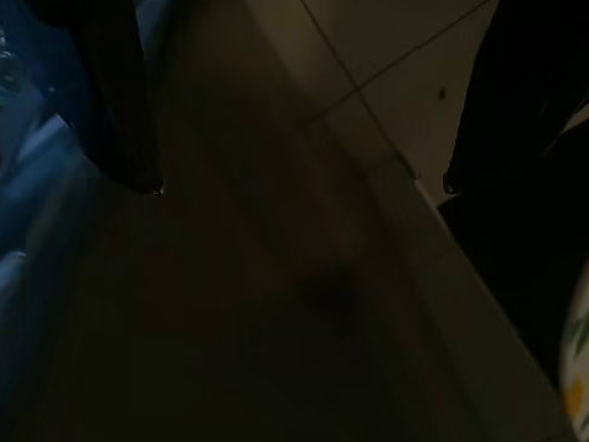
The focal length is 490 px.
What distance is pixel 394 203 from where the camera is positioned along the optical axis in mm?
799

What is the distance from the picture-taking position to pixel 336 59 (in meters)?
0.862

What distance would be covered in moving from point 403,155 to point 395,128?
51mm

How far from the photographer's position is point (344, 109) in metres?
0.891

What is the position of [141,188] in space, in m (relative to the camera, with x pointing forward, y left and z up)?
(0.100, 0.032, 0.007)

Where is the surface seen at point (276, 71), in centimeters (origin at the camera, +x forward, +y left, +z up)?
(79.4, 3.0, 23.9)

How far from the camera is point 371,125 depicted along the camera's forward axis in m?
0.907

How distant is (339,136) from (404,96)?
133mm

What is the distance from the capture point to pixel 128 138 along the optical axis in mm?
85

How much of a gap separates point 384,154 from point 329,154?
0.175 metres

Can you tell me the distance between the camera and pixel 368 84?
876 millimetres

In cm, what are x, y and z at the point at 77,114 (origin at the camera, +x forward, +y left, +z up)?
(7.4, 3.4, 1.7)

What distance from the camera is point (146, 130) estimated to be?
0.310 feet

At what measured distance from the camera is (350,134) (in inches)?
35.81

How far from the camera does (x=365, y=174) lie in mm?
819
